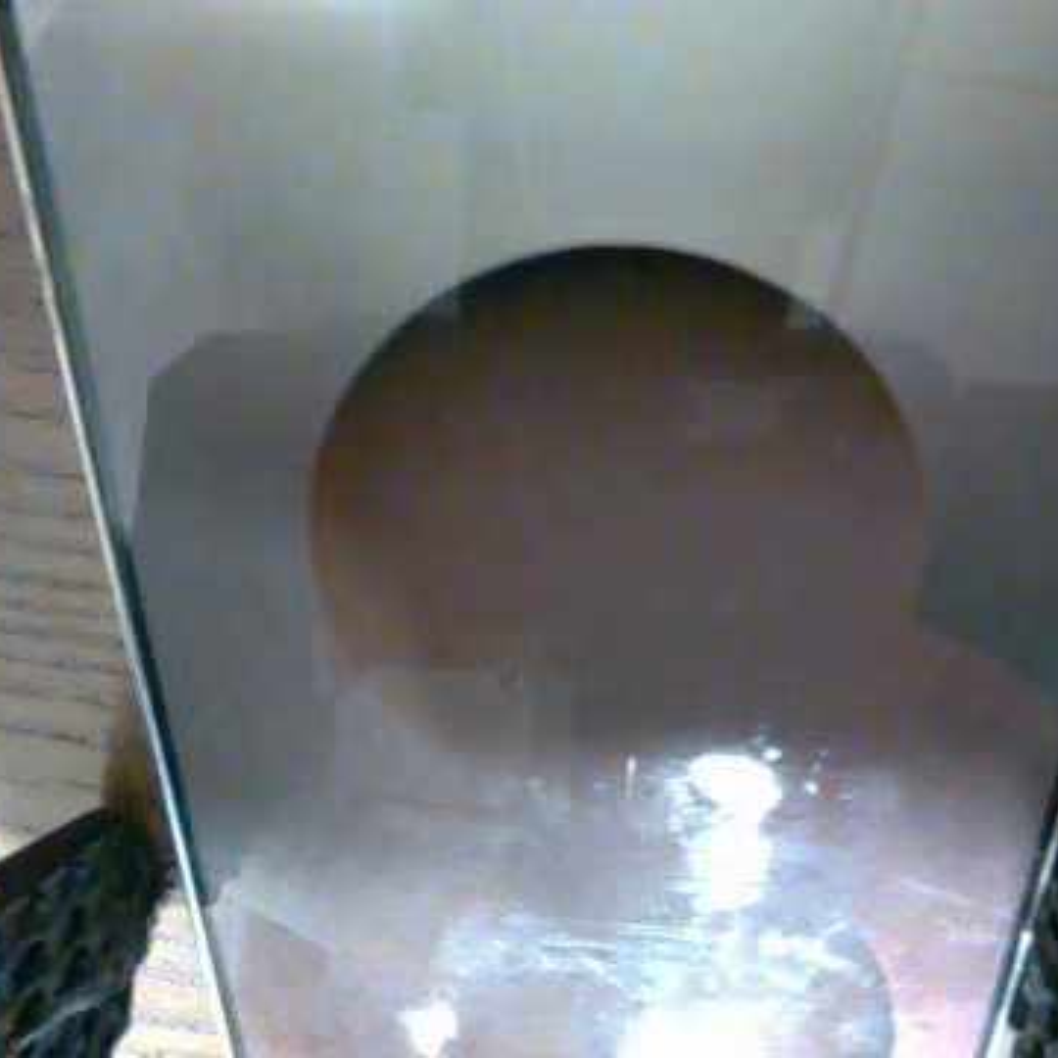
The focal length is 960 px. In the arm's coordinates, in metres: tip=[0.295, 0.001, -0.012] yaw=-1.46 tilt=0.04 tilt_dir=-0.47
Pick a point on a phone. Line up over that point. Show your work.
Phone: pixel (633, 327)
Going straight down, the gripper lands at: (567, 868)
Gap right in the picture ≈ 0.005 m
Gap up in the picture ≈ 0.054 m
Picture right, in the arm's axes = (cos(yaw), sin(yaw)) = (cos(-1.46), sin(-1.46)) = (0.111, -0.994)
Picture up, in the arm's axes = (-sin(yaw), cos(yaw)) = (0.994, 0.111)
Move = gap right × picture right + gap up × picture up = 0.005 × (0.111, -0.994) + 0.054 × (0.994, 0.111) = (0.054, 0.001) m
Target = tip + move = (0.295, 0.001) + (0.054, 0.001) = (0.349, 0.002) m
Distance to move = √(0.054² + 0.001²) = 0.054 m
Already lined up (within 0.02 m)? 0.054 ≥ 0.02, so no
